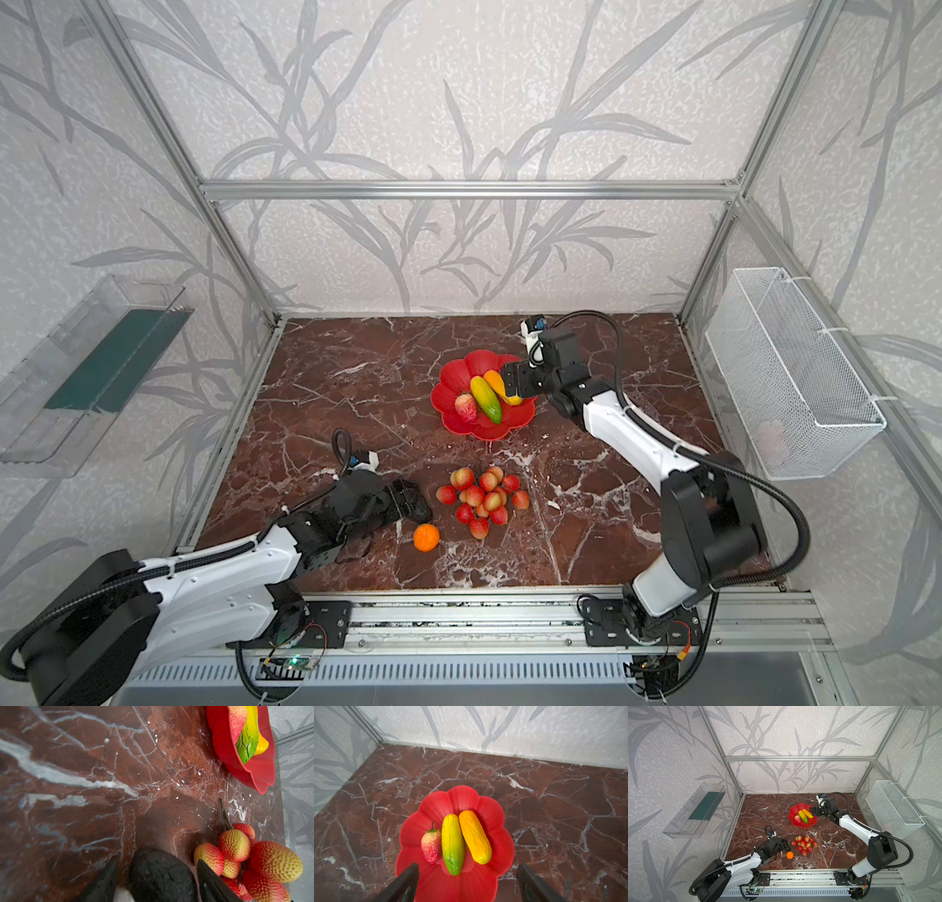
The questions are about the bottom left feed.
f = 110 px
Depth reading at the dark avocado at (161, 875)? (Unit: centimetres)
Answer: Approx. 7.6 centimetres.
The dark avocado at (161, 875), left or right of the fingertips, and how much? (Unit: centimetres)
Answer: 0.4 centimetres right.
